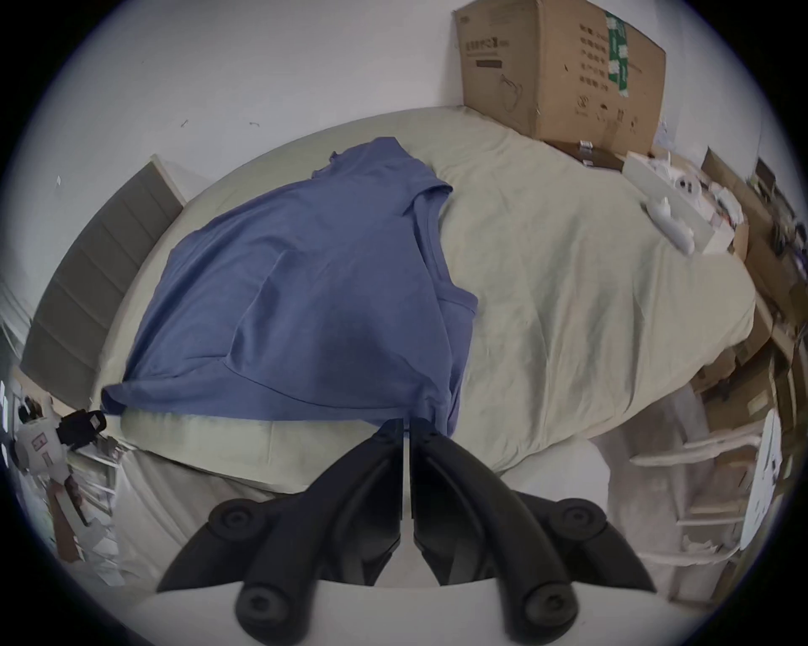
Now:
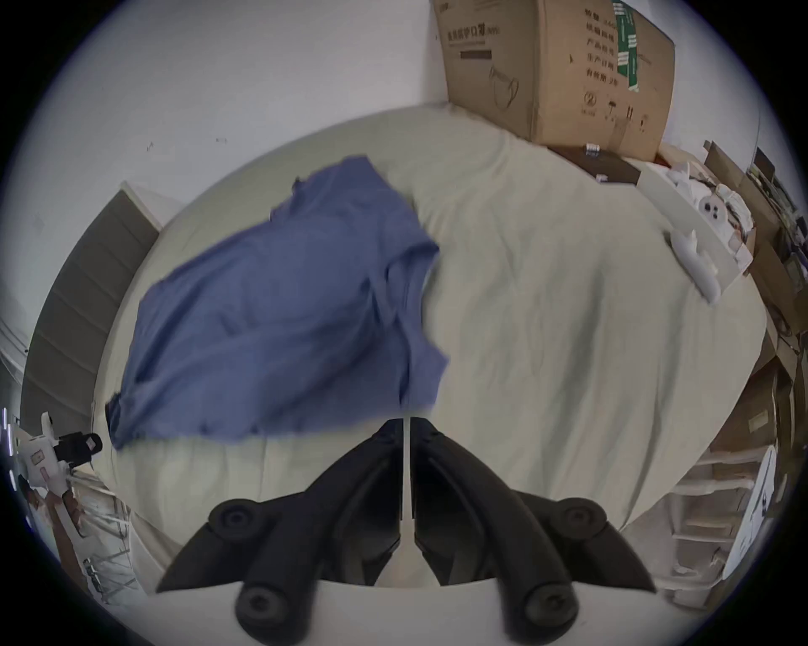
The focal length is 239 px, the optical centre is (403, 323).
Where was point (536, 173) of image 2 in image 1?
[532, 156]
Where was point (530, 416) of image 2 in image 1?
[524, 289]
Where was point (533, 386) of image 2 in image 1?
[524, 271]
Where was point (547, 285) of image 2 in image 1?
[533, 218]
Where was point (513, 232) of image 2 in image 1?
[508, 188]
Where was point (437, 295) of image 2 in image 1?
[449, 218]
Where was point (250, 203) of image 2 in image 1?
[287, 171]
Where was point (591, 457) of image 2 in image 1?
[581, 327]
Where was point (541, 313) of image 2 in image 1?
[528, 232]
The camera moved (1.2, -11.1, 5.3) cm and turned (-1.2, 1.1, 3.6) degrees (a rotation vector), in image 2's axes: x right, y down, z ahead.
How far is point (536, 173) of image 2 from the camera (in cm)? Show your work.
Match in image 1: (532, 156)
Lens distortion: too large to triangulate
Depth ≈ 30.4 cm
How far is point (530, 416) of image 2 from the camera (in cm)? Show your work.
Match in image 1: (524, 289)
Lens distortion: too large to triangulate
Depth ≈ 15.2 cm
